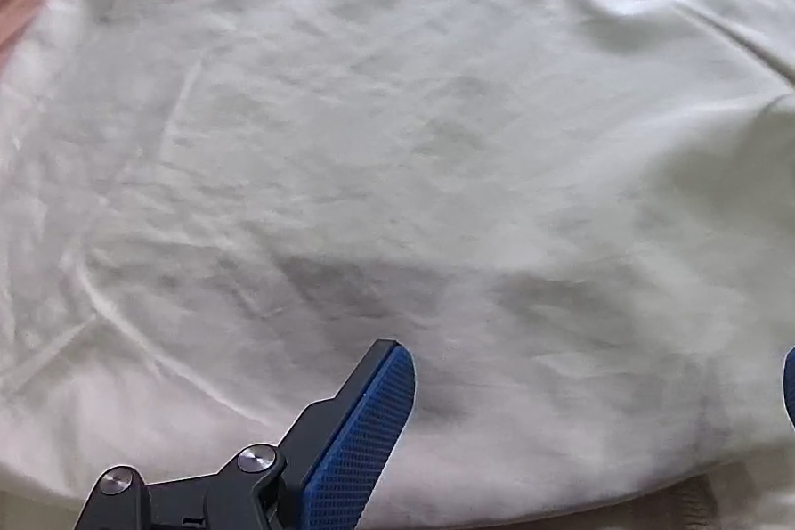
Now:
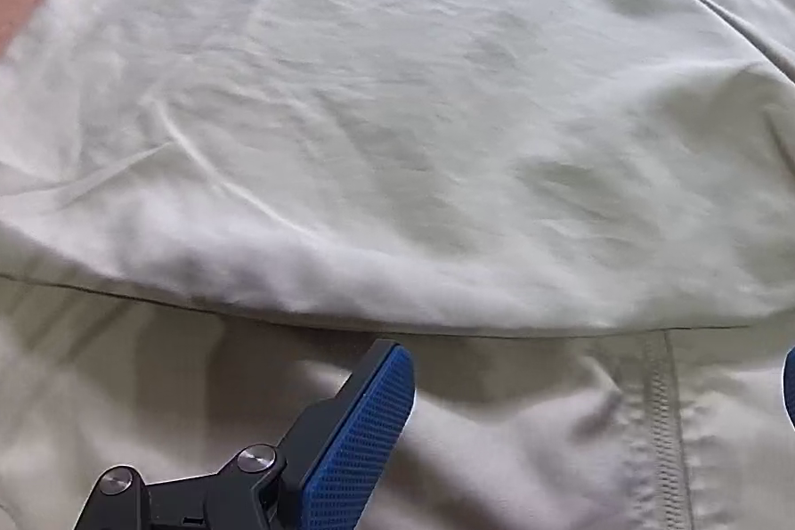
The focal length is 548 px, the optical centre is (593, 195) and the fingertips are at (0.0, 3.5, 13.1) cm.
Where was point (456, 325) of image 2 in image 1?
[445, 523]
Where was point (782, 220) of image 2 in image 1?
out of view
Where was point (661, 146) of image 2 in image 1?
[675, 234]
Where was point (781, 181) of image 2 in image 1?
out of view
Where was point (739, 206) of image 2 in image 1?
[778, 291]
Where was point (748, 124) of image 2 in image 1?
[778, 181]
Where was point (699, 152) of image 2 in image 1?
[722, 230]
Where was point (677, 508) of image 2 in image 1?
out of view
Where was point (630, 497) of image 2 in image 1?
out of view
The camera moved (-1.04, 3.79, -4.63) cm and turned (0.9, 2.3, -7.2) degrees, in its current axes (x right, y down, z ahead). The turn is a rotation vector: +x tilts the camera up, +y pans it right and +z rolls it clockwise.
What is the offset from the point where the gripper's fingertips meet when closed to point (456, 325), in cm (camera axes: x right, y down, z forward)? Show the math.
Match in image 1: (445, 523)
Lens distortion: too large to triangulate
Depth ≈ 16.3 cm
Right of the camera ≈ -4.3 cm
Down from the camera ≈ 4.0 cm
From the fingertips = (right, down, depth) - fingertips = (-4.3, 4.0, 16.3) - (0.0, 3.5, 13.1) = (-4.3, 0.5, 3.2) cm
Between the fingers? no
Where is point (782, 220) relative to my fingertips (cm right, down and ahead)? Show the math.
Match in image 1: out of view, so can't triangulate
Depth ≈ 21.7 cm
Right of the camera ≈ 7.8 cm
Down from the camera ≈ 1.0 cm
From the fingertips = (right, down, depth) - fingertips = (7.8, 1.0, 21.7) - (0.0, 3.5, 13.1) = (7.8, -2.5, 8.6) cm
Between the fingers? no
